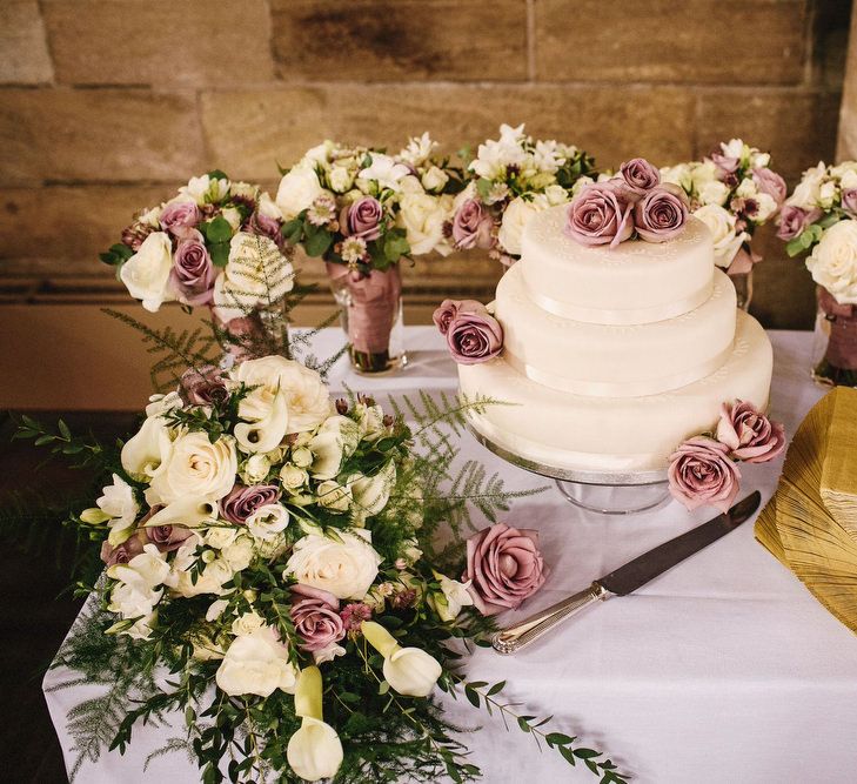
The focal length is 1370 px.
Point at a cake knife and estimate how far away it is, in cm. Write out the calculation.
Pixel: (625, 577)
Edge pixels: (494, 648), (760, 502)
Apparent span = √((760 − 494)² + (648 − 502)²) = 303 px
Actual span ≈ 27.6 cm
Depth = focal length × actual span / apparent span = 1370 × 27.6 / 303 = 124.8 cm
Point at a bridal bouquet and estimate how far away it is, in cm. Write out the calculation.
Pixel: (514, 189)
Edge pixels: (455, 246), (562, 143)
Apparent span = √((562 − 455)² + (246 − 143)²) = 149 px
Actual span ≈ 16.5 cm
Depth = focal length × actual span / apparent span = 1370 × 16.5 / 149 = 151.7 cm
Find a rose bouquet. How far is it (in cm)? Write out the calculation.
Pixel: (368, 229)
Edge pixels: (368, 149), (370, 370)
Apparent span = √((370 − 368)² + (370 − 149)²) = 221 px
Actual span ≈ 24.6 cm
Depth = focal length × actual span / apparent span = 1370 × 24.6 / 221 = 152.5 cm
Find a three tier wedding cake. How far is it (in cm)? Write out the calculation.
Pixel: (615, 336)
Edge pixels: (519, 456), (704, 226)
Apparent span = √((704 − 519)² + (456 − 226)²) = 295 px
Actual span ≈ 26.9 cm
Depth = focal length × actual span / apparent span = 1370 × 26.9 / 295 = 124.9 cm
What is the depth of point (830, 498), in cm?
117.5
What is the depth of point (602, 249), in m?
1.253
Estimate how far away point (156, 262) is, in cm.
145.4
